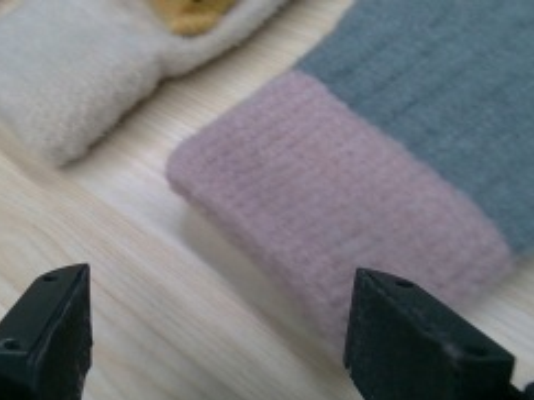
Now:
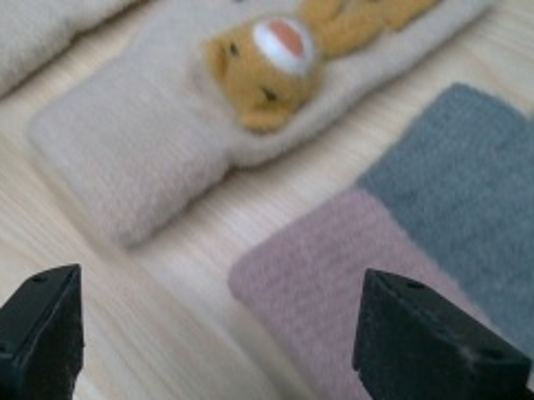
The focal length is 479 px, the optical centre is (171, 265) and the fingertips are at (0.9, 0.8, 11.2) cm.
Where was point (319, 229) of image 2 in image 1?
[255, 109]
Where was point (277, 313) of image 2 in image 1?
[217, 191]
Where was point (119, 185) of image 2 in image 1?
[47, 97]
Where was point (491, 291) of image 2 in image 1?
[438, 149]
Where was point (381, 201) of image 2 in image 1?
[316, 78]
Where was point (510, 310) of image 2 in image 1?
[459, 166]
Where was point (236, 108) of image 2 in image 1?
[163, 19]
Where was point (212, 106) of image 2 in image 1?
[139, 20]
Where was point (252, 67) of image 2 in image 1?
out of view
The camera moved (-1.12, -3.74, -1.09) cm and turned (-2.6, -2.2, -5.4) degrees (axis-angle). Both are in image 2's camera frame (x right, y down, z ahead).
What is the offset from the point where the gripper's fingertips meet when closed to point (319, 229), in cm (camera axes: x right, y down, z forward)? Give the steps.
Same point in image 1: (255, 109)
Lens distortion: small
Without the rotation = (255, 109) rotated by (2.6, 2.2, 5.4) degrees = (291, 93)
Shift in y = 93 − 229 = -136 px
Pixels from centre = 93 − 265 = -172 px
Depth = (focal length × move down − pixels from centre × move ahead) ÷ shift = (479 × (-3.74) − (-172) × (-1.09)) ÷ (-136) = (-1791.46 − 187.48) ÷ (-136) = -1978.94 ÷ (-136) = 14.6 cm
Right of the camera = (x − centre x) × depth ÷ focal length = (319 − 171) × 14.6 ÷ 479 = 4.5 cm
Down from the camera = (y − centre y) × depth ÷ focal length = (229 − 265) × 14.6 ÷ 479 = -1.1 cm
From the fingertips = (right, down, depth) − fingertips = (4.5, -1.1, 14.6) − (0.9, 0.8, 11.2) = (3.6, -1.9, 3.4) cm
Would the fingertips close on that exact spot? no
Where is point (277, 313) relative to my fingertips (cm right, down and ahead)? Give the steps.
Same point in image 1: (217, 191)
Lens distortion: small
Without the rotation = (217, 191) rotated by (2.6, 2.2, 5.4) degrees = (244, 174)
Shift in y = 174 − 313 = -139 px
Pixels from centre = 174 − 265 = -91 px
Depth = (focal length × move down − pixels from centre × move ahead) ÷ shift = (479 × (-3.74) − (-91) × (-1.09)) ÷ (-139) = (-1791.46 − 99.19) ÷ (-139) = -1890.65 ÷ (-139) = 13.6 cm
Right of the camera = (x − centre x) × depth ÷ focal length = (277 − 171) × 13.6 ÷ 479 = 3.0 cm
Down from the camera = (y − centre y) × depth ÷ focal length = (313 − 265) × 13.6 ÷ 479 = 1.4 cm
From the fingertips = (right, down, depth) − fingertips = (3.0, 1.4, 13.6) − (0.9, 0.8, 11.2) = (2.1, 0.6, 2.4) cm
Would the fingertips close on that exact spot? no
